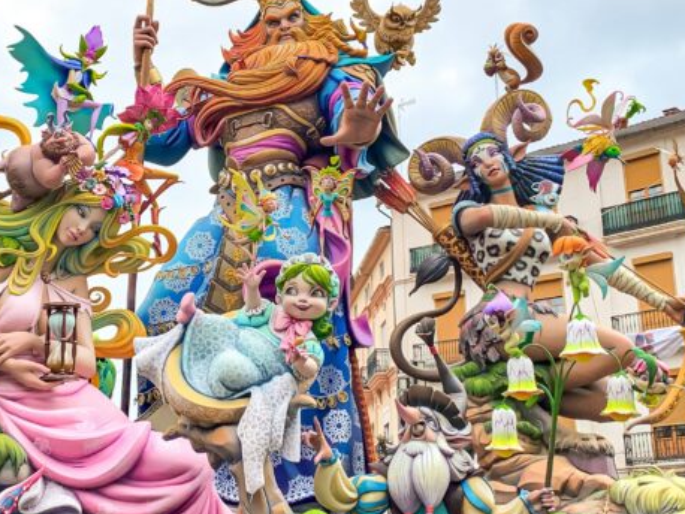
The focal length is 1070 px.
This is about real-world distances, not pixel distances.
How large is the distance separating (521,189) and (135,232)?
5130 mm

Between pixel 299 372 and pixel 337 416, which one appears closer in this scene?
pixel 299 372

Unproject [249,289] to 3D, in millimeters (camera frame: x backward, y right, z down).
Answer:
(-11315, -994, 338)

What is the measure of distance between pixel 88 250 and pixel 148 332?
2.27m

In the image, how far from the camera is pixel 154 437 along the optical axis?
34.6 feet

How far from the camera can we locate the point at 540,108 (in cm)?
1389

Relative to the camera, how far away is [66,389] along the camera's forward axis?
10.5 meters

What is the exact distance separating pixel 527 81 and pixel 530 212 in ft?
6.22

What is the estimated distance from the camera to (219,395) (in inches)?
427

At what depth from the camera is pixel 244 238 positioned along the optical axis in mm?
12569

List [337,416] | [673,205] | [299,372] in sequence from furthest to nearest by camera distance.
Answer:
[673,205]
[337,416]
[299,372]

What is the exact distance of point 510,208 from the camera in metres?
13.3

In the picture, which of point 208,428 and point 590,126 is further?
point 590,126

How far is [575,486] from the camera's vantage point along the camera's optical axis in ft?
40.9

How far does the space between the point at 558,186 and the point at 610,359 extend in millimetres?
2288

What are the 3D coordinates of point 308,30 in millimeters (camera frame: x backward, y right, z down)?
(-13587, -431, -2895)

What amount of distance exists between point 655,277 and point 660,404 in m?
11.9

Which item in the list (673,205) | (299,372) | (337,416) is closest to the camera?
(299,372)

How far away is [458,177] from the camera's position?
14.0 meters

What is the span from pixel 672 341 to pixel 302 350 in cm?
583

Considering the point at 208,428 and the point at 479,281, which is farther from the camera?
the point at 479,281

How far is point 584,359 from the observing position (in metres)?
9.89

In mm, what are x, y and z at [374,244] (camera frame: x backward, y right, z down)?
(-33920, 976, -414)
